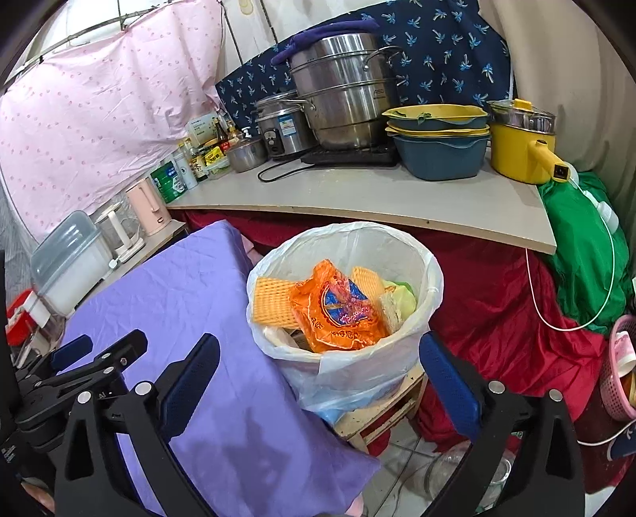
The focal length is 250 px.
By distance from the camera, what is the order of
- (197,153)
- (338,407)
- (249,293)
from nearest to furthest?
1. (338,407)
2. (249,293)
3. (197,153)

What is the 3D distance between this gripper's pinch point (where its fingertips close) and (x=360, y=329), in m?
0.150

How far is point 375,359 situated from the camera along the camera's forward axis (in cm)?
22.9

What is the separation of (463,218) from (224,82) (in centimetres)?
138.3

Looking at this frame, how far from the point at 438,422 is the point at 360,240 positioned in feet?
2.052

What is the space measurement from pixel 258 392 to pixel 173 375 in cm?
20.3

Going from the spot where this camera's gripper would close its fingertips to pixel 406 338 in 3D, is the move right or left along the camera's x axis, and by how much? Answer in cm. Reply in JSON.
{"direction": "right", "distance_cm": 8.6}

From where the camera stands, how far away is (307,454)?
0.187 meters

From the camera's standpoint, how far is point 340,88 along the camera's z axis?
18.35 inches

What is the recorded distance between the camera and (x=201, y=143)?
1.121m

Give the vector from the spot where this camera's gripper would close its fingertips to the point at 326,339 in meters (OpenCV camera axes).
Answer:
(0.006, 0.040, 0.124)

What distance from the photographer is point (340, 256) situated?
434mm

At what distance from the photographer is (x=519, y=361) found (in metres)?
0.427

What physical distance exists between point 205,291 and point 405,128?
1.577ft

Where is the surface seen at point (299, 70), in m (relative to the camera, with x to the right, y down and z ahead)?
(-0.052, -0.494, 0.475)

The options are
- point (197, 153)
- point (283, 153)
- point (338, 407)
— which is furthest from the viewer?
point (197, 153)

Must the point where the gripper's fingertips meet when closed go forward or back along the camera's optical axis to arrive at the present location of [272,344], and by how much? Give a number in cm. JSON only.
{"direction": "forward", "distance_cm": 13.5}

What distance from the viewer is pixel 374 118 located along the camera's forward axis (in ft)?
1.699

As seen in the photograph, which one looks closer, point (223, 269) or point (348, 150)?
point (223, 269)

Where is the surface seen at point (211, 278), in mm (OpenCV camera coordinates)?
(-208, 22, 443)

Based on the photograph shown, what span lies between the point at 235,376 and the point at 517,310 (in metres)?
0.609

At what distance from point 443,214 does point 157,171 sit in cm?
116.9

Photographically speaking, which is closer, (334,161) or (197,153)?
(334,161)

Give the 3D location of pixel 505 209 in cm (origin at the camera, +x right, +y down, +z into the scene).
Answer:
(30.8, -9.6, 31.6)

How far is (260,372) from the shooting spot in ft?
0.878

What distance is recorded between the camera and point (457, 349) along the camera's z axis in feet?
2.007

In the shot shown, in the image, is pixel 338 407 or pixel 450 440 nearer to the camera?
pixel 338 407
